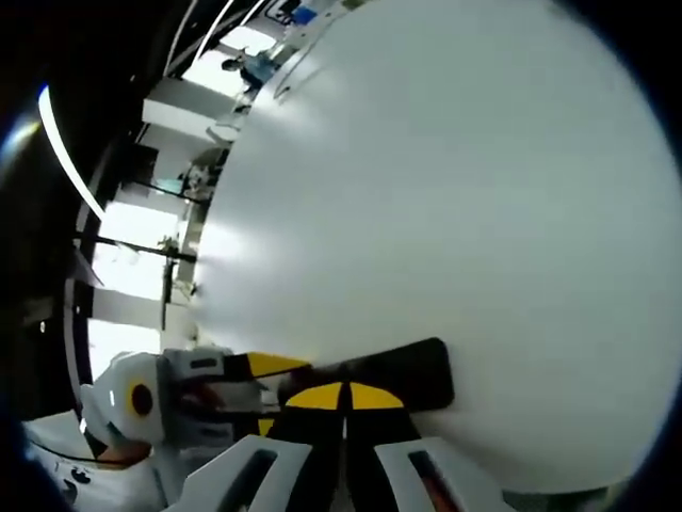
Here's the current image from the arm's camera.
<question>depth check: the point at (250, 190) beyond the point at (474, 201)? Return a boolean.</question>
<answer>True</answer>
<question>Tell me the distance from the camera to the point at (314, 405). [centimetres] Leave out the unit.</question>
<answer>8.1</answer>
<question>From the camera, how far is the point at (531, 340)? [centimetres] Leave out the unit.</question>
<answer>7.3</answer>
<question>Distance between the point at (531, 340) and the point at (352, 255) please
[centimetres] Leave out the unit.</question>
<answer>12.9</answer>
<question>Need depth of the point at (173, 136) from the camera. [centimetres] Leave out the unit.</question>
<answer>285.0</answer>
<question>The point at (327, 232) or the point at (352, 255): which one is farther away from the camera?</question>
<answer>point at (327, 232)</answer>
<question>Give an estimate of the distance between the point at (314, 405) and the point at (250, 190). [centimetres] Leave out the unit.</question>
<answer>40.8</answer>
